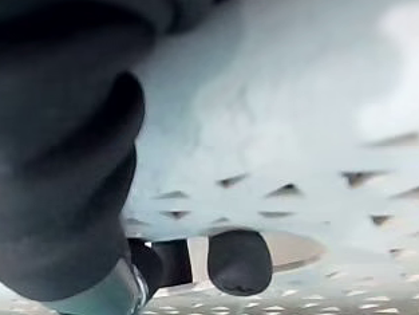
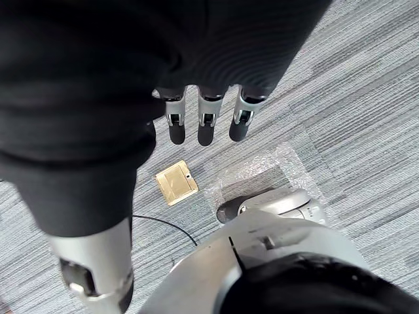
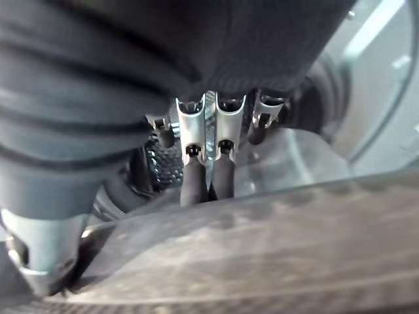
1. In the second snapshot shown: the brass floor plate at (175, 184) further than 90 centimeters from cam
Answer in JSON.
{"result": false}
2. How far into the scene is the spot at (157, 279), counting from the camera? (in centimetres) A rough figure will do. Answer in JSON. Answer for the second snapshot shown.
{"result_cm": 64}
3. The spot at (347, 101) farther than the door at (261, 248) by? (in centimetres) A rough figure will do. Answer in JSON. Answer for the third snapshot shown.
{"result_cm": 21}
